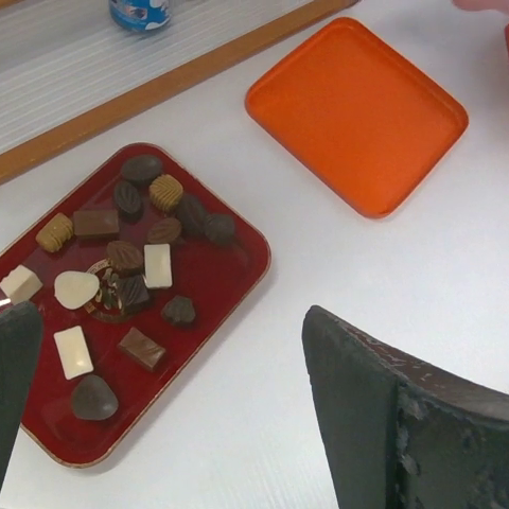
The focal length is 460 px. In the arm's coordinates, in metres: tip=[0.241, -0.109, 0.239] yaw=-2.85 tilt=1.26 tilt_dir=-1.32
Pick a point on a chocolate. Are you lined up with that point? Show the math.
Chocolate: pixel (141, 349)
Where the gripper would land if lowered straight down: (140, 382)
Gap right in the picture ≈ -0.001 m
Gap up in the picture ≈ 0.023 m
Picture right, in the arm's axes = (cos(yaw), sin(yaw)) = (cos(-2.85), sin(-2.85)) = (-0.958, -0.287)
Picture up, in the arm's axes = (-sin(yaw), cos(yaw)) = (0.287, -0.958)
Move = gap right × picture right + gap up × picture up = -0.001 × (-0.958, -0.287) + 0.023 × (0.287, -0.958) = (0.008, -0.022) m
New position = tip + move = (0.241, -0.109) + (0.008, -0.022) = (0.249, -0.131) m
Length of the move = √(0.008² + (-0.022)²) = 0.023 m
Lined up (within 0.02 m)? 0.023 ≥ 0.02, so no
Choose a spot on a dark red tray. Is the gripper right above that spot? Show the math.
Dark red tray: pixel (218, 273)
Where the gripper would land if lowered straight down: (140, 382)
Gap right in the picture ≈ 0.062 m
Gap up in the picture ≈ 0.093 m
Picture right, in the arm's axes = (cos(yaw), sin(yaw)) = (cos(-2.85), sin(-2.85)) = (-0.958, -0.287)
Picture up, in the arm's axes = (-sin(yaw), cos(yaw)) = (0.287, -0.958)
Move = gap right × picture right + gap up × picture up = 0.062 × (-0.958, -0.287) + 0.093 × (0.287, -0.958) = (-0.033, -0.107) m
New position = tip + move = (0.241, -0.109) + (-0.033, -0.107) = (0.208, -0.216) m
Length of the move = √((-0.033)² + (-0.107)²) = 0.112 m
Lined up (within 0.02 m)? 0.112 ≥ 0.02, so no
